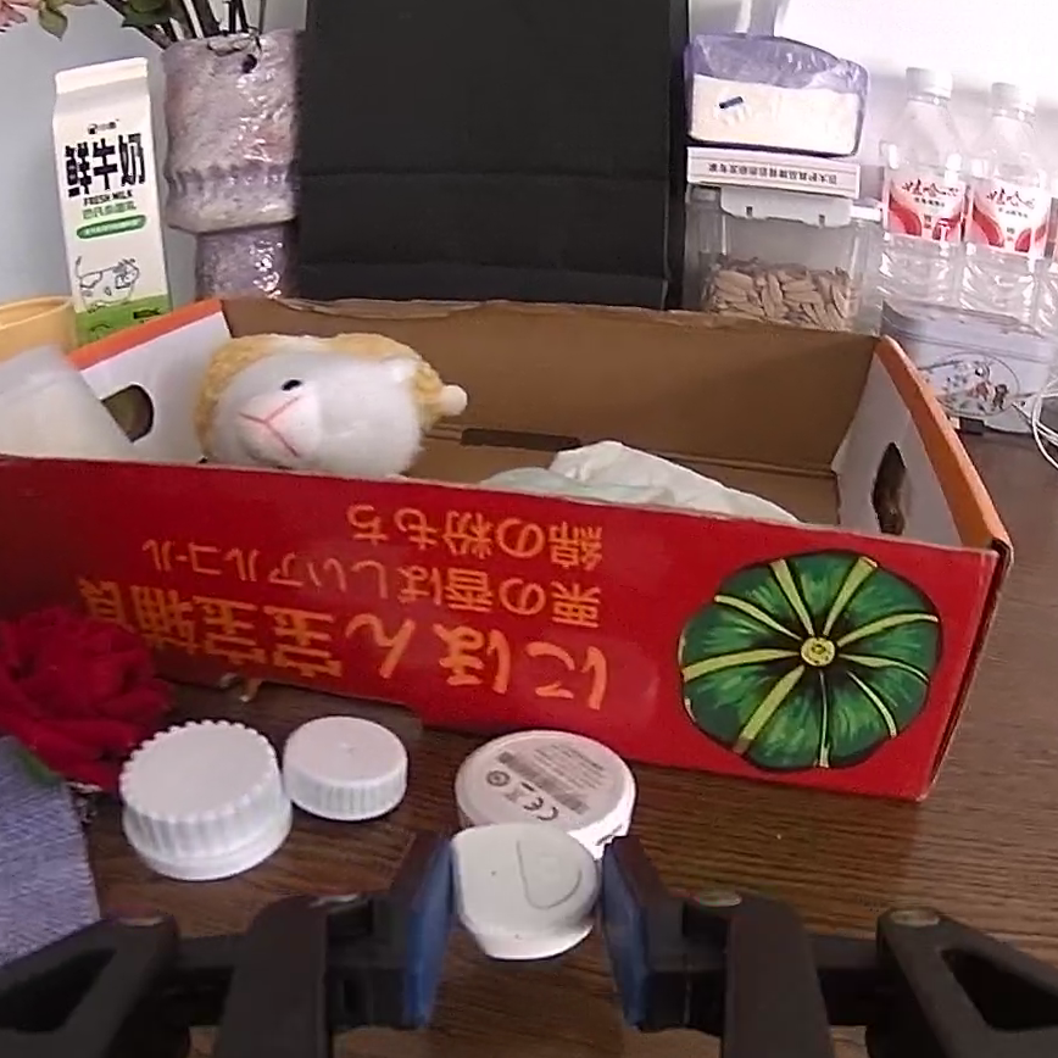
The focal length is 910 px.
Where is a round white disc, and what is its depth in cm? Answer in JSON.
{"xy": [540, 780], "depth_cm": 20.5}
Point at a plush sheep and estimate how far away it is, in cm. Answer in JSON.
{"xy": [313, 410], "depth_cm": 26.5}
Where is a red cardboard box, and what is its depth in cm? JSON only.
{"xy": [401, 603], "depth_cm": 21.4}
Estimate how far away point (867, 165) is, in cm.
52.3
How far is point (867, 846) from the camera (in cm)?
19.9
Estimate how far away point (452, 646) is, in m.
0.22
